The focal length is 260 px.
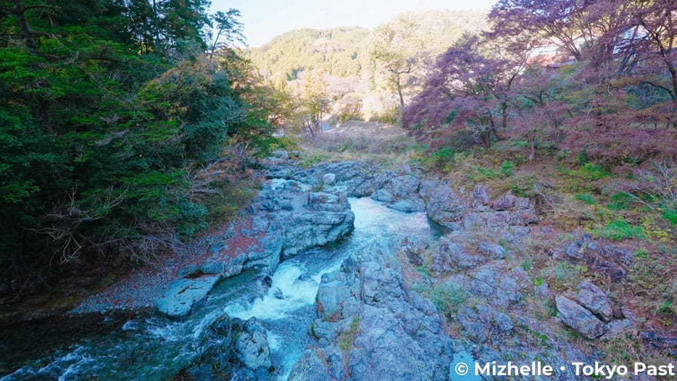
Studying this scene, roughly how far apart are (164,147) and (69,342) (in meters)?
5.67

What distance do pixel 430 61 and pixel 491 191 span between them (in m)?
17.3

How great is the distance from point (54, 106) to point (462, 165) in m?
17.5

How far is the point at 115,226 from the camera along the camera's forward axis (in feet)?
26.3

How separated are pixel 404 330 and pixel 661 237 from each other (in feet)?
22.0

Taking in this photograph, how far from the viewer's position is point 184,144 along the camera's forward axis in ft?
34.8

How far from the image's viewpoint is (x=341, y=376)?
16.2 feet

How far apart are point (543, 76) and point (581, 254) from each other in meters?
9.28

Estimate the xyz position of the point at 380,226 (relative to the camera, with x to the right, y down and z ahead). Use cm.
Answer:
(226, 191, 1383)

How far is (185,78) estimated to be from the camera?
9589 mm

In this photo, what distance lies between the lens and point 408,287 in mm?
7650

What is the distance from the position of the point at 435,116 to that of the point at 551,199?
9.18 metres

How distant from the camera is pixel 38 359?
6.05 metres

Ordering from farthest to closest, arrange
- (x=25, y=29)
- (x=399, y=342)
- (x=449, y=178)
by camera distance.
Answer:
1. (x=449, y=178)
2. (x=25, y=29)
3. (x=399, y=342)

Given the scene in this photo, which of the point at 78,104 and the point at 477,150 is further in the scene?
the point at 477,150

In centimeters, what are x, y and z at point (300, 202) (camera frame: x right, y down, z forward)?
(-217, 72, 1535)

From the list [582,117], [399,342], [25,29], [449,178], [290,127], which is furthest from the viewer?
[290,127]

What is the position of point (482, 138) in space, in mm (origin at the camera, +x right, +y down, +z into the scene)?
(9517, -3438, 17269)

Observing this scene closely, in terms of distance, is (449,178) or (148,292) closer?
(148,292)

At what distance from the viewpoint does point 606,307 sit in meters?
5.52

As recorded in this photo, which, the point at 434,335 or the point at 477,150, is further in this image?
the point at 477,150

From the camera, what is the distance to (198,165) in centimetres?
1101

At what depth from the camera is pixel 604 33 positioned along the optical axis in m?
9.31
